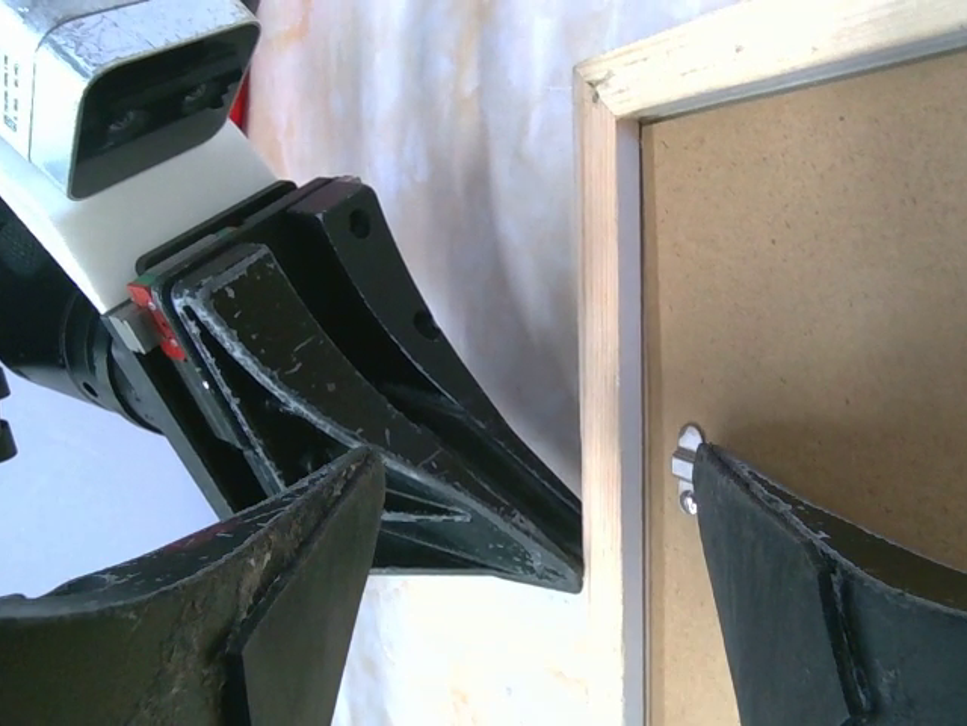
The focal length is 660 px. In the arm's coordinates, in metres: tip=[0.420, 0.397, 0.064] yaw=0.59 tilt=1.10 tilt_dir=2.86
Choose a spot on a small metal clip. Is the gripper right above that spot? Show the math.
Small metal clip: at (685, 463)
Spot straight below the gripper: (619, 441)
Error right in the image ≈ 0.016 m
Error up in the image ≈ -0.003 m
Image right, in the arm's axes = (cos(yaw), sin(yaw)) = (cos(0.59), sin(0.59)) = (0.831, 0.556)
Image up, in the arm's axes = (-sin(yaw), cos(yaw)) = (-0.556, 0.831)
Move = error right × image right + error up × image up = 0.016 × (0.831, 0.556) + (-0.003) × (-0.556, 0.831) = (0.015, 0.006) m
Goal = tip + move = (0.420, 0.397) + (0.015, 0.006) = (0.435, 0.403) m
Length of the move = √(0.015² + 0.006²) = 0.016 m
Lined up (within 0.02 m)? 0.016 < 0.02, so yes
